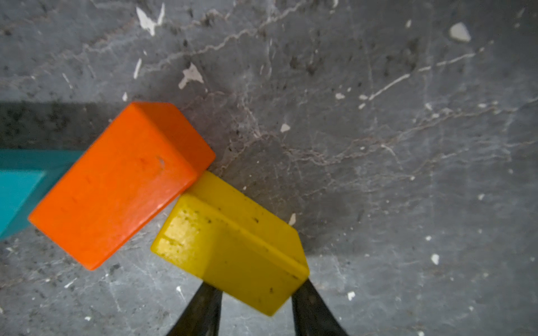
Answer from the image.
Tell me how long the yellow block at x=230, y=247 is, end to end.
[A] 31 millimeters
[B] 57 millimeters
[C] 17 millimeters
B
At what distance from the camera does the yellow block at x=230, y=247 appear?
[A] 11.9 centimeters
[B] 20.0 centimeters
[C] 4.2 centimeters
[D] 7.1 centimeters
D
